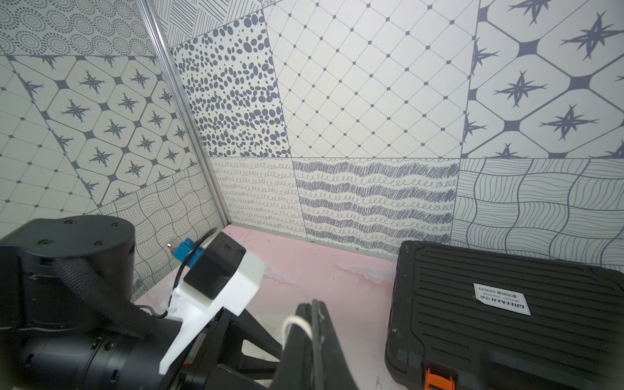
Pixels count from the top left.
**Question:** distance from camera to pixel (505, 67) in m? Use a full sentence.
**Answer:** The range from the camera to pixel (505, 67) is 0.357 m.

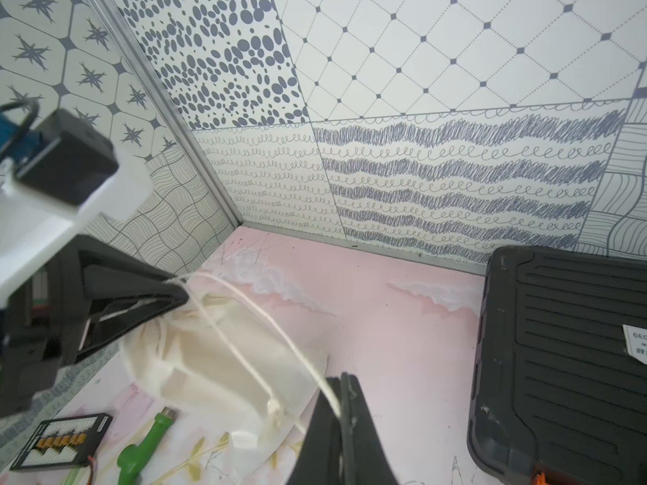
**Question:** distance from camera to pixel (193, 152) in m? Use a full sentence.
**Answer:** The range from the camera to pixel (193, 152) is 0.719 m.

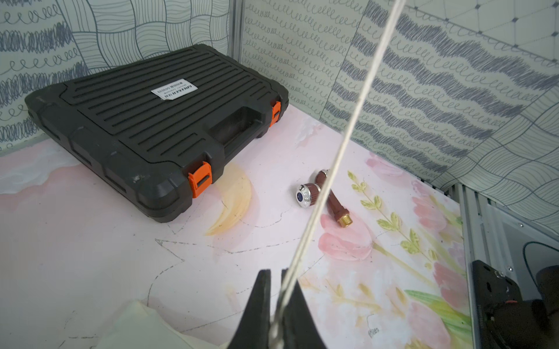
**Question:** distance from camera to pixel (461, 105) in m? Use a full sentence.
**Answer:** The range from the camera to pixel (461, 105) is 0.422 m.

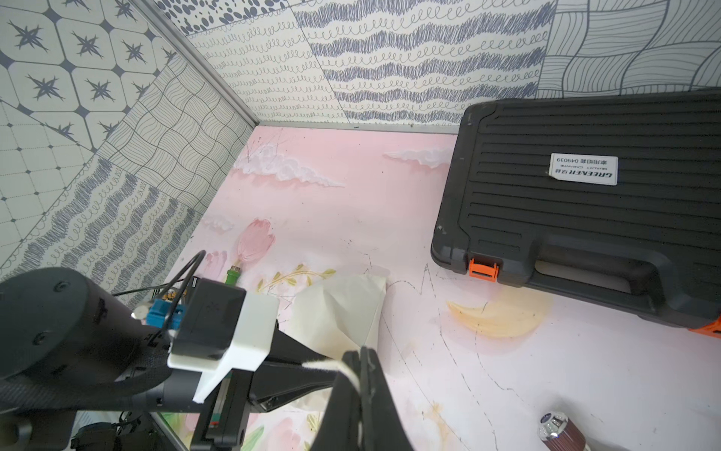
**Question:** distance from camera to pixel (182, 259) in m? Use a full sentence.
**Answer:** The range from the camera to pixel (182, 259) is 0.703 m.

